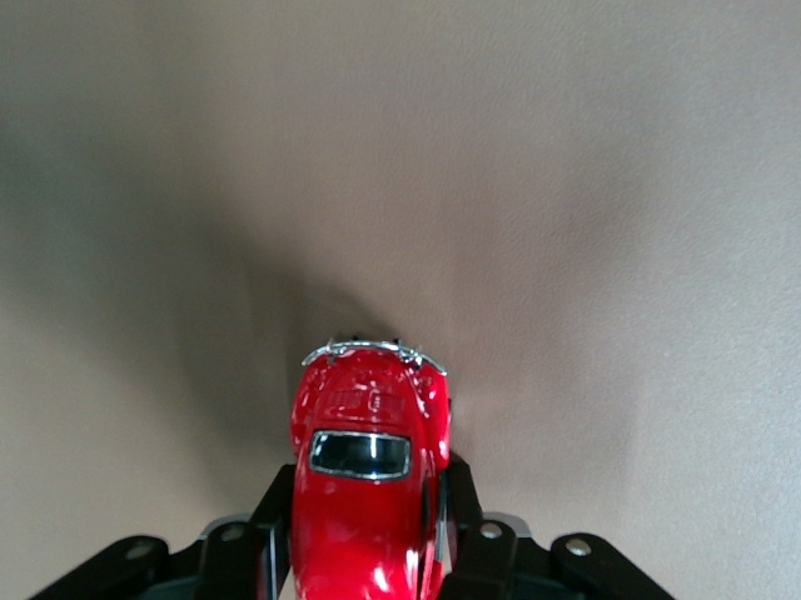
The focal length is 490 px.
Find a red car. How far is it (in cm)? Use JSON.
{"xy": [371, 411], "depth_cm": 12.8}
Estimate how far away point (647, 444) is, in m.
0.150
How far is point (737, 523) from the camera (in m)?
0.151
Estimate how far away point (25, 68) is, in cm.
15.5
